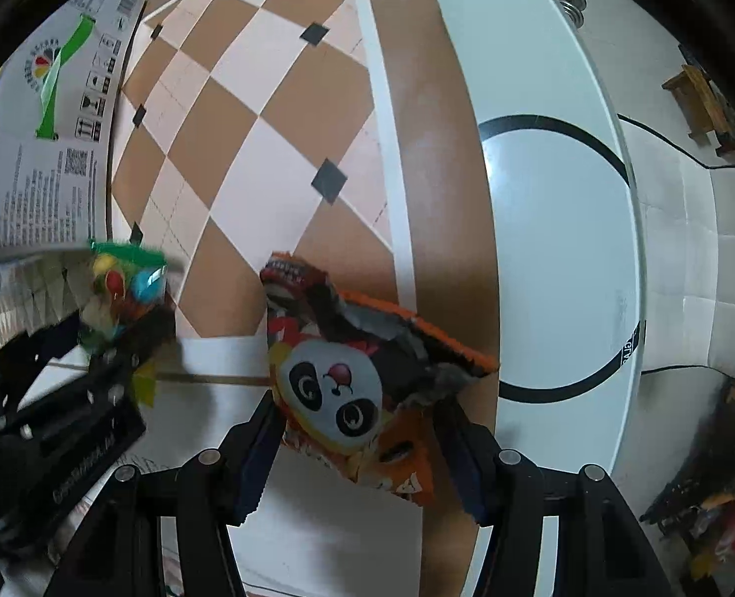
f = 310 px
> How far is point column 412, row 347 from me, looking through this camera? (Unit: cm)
~8.3cm
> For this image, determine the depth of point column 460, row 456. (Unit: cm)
~7.7cm
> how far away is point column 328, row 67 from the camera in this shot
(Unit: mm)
~102mm
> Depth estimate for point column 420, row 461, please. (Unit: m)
~0.095m
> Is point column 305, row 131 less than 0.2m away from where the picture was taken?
yes
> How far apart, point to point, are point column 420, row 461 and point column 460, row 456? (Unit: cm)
~2.3cm
